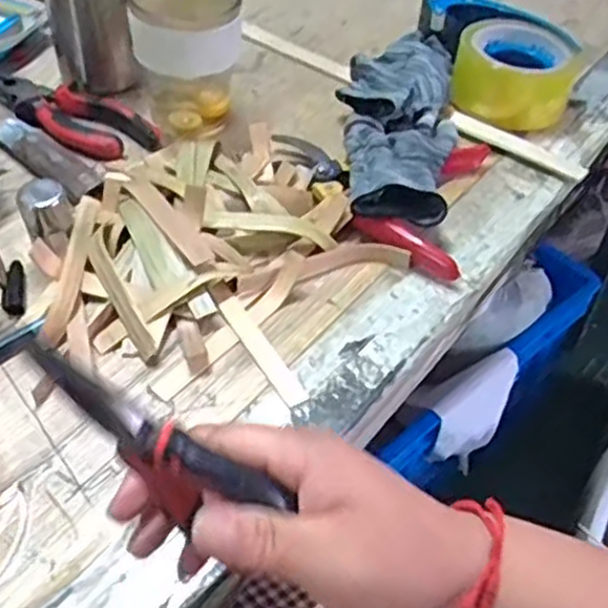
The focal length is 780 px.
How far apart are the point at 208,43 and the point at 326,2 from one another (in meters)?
0.253

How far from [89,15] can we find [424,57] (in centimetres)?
28.0

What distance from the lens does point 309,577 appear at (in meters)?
0.288

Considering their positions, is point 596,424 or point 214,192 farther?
point 596,424

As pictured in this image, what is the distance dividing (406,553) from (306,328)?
0.234 m

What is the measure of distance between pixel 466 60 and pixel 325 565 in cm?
49.8

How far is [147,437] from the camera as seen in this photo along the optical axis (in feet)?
0.972

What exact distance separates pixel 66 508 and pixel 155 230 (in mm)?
197

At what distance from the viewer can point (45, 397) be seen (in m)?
0.467

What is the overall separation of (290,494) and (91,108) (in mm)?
449

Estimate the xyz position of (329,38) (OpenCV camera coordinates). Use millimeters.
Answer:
(25, -258, 757)

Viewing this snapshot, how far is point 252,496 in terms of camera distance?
30.4 cm

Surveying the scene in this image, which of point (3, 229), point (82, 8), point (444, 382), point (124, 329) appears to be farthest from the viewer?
point (444, 382)

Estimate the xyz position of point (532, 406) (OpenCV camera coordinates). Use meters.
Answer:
(0.307, 0.138, 1.031)

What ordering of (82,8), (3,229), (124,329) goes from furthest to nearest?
(82,8), (3,229), (124,329)

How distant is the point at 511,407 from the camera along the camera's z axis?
1.025 meters

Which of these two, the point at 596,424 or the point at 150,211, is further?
the point at 596,424

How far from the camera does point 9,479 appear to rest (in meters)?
0.428

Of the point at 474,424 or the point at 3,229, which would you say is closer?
the point at 3,229

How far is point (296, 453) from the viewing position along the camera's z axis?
0.309 metres

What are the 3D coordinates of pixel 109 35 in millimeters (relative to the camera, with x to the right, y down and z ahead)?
(-164, -226, 659)

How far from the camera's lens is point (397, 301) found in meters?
0.535

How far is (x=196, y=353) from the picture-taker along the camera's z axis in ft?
1.594
